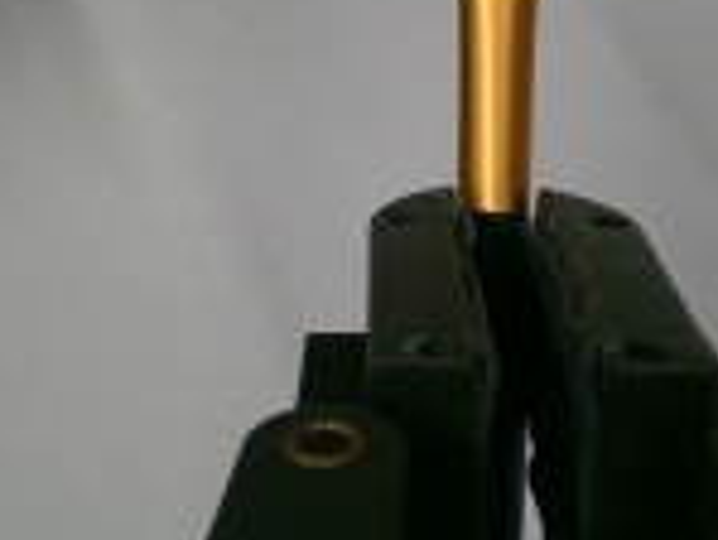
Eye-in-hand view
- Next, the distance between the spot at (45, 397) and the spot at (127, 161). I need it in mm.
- 53 millimeters
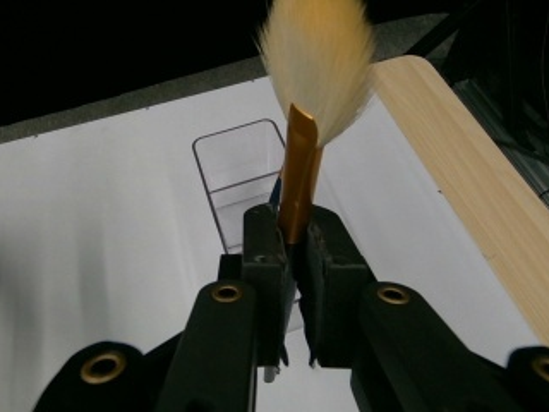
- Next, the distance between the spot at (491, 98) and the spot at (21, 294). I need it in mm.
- 1486 millimeters
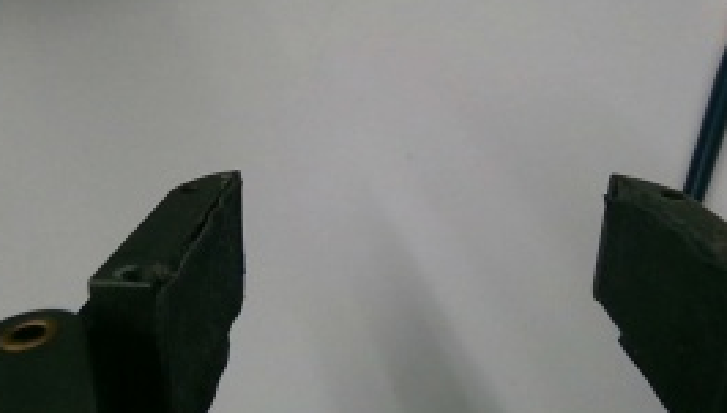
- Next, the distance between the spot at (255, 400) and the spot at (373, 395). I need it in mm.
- 33 millimeters
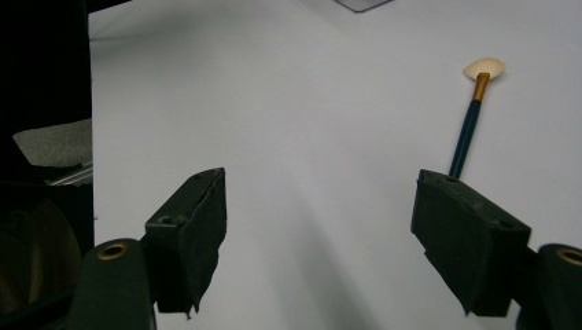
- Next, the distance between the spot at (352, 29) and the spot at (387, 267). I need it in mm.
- 251 millimeters
